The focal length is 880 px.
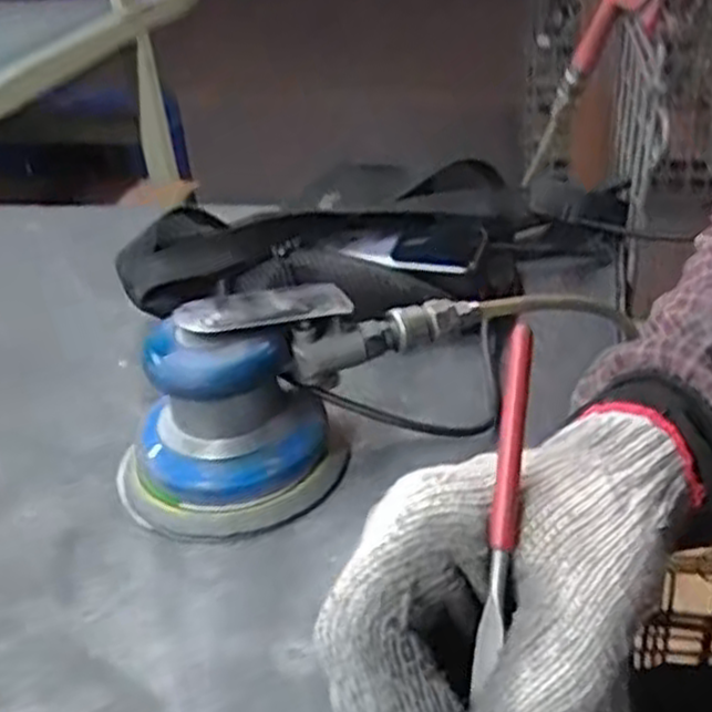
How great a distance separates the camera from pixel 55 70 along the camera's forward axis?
1.457 m

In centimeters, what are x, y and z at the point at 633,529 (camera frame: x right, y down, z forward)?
(8.3, 5.2, 26.2)

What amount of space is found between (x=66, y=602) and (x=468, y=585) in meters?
0.233

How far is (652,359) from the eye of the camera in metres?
0.336

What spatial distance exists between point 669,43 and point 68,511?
572 mm

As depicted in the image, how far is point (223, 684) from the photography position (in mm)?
365

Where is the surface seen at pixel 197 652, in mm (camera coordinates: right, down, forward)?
(-67, 125, 379)

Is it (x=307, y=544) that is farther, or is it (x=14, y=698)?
(x=307, y=544)

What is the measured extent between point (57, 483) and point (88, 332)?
16.8 centimetres

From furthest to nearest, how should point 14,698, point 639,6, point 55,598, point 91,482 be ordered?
point 639,6 → point 91,482 → point 55,598 → point 14,698

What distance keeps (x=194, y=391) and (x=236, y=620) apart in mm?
106

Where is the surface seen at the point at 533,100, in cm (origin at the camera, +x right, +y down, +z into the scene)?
(49.5, -71.4, 242.5)

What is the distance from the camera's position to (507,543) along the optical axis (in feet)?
0.821

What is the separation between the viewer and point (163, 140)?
2152 millimetres

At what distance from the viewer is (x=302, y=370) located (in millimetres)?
445

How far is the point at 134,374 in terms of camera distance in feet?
1.895

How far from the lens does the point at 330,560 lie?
42.4cm

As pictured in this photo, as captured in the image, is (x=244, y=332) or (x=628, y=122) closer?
(x=244, y=332)

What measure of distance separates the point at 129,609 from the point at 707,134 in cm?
59.8

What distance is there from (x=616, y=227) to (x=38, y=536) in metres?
0.432

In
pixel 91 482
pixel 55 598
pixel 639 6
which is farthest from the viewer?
pixel 639 6

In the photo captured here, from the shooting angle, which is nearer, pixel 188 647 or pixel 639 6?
pixel 188 647

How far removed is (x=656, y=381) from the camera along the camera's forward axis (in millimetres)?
333
